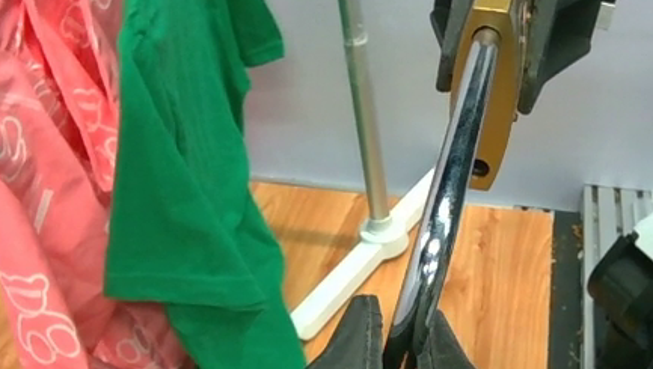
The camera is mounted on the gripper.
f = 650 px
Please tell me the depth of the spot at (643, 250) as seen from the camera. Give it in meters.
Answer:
0.519 m
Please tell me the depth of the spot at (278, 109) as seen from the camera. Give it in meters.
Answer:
0.934 m
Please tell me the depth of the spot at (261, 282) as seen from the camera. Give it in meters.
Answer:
0.650 m
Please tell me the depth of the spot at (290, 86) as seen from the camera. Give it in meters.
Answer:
0.905 m
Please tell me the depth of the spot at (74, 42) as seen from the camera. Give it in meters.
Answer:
0.478 m
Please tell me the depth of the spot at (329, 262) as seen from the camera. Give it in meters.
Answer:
0.775 m
